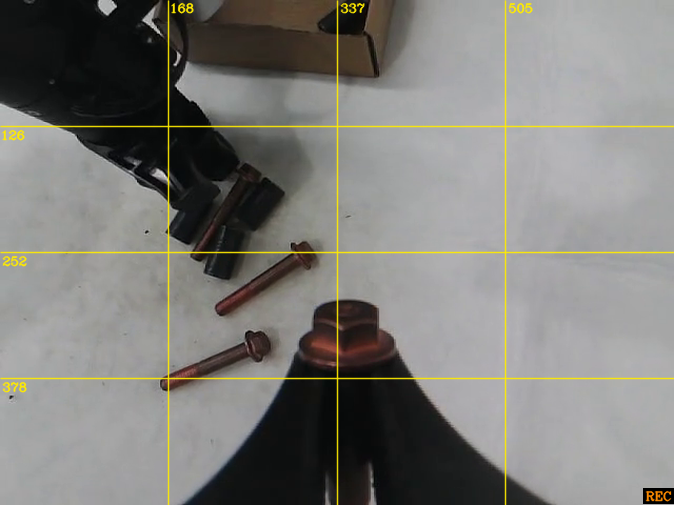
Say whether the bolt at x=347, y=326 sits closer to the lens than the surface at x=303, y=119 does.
yes
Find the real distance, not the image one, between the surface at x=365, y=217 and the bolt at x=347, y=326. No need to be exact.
24 centimeters
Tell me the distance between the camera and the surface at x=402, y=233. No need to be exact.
33 centimeters
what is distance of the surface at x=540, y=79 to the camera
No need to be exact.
34 centimeters
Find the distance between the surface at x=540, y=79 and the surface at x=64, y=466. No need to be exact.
39 centimeters
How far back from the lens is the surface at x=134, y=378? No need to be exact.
34 centimeters
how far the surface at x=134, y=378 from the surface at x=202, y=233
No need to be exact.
10 centimeters
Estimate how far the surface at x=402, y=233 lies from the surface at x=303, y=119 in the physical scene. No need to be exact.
11 centimeters
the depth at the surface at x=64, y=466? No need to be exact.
33 centimeters
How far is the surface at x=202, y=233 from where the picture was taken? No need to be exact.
35 centimeters
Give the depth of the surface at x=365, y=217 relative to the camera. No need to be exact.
34 centimeters
